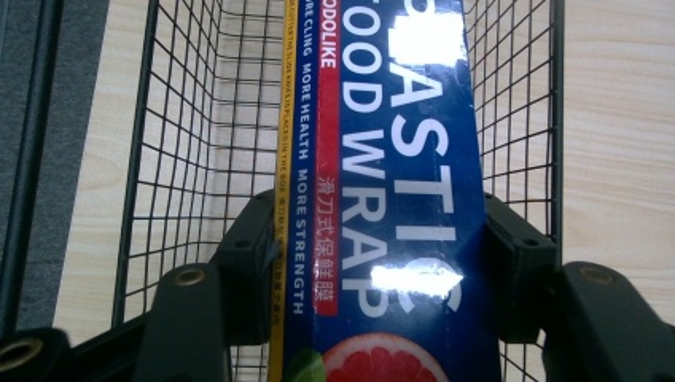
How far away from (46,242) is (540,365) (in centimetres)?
99.9

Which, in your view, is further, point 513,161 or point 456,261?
point 513,161

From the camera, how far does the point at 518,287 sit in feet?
0.24

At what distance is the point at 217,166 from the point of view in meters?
0.19

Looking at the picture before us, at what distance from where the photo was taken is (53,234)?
2.630ft

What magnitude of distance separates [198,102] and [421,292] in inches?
6.67

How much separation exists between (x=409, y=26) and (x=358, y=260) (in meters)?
0.06

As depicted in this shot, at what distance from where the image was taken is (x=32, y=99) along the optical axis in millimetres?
72

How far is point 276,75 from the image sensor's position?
20.0 centimetres

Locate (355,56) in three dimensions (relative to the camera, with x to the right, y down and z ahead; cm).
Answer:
(0.5, -3.5, 8.9)

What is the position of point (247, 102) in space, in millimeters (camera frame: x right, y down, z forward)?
(-52, -51, 197)

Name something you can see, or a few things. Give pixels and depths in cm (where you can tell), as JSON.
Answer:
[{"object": "black mesh", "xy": [191, 159]}, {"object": "plastic wrap box", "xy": [390, 183], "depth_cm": 8.2}]

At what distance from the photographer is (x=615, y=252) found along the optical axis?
20.6cm

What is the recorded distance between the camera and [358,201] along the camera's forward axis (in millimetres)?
80

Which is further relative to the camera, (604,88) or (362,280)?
(604,88)

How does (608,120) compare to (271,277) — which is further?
(608,120)

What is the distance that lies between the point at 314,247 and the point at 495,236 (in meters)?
0.04

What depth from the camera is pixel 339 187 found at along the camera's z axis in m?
0.08
